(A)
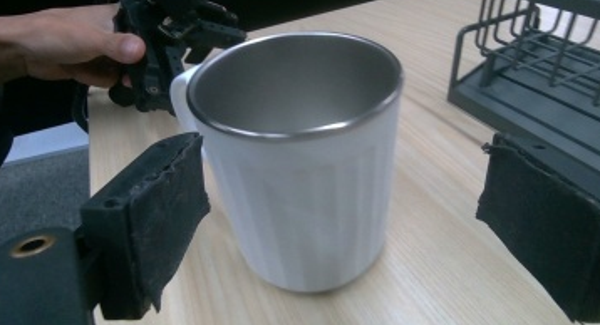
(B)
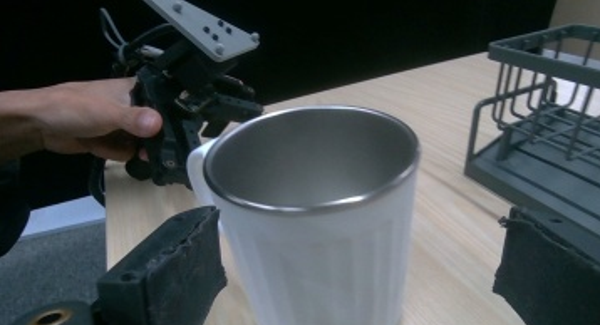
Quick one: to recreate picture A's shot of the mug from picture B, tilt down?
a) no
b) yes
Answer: b) yes
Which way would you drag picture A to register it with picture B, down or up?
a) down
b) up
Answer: a) down
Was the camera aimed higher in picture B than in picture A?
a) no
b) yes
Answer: b) yes
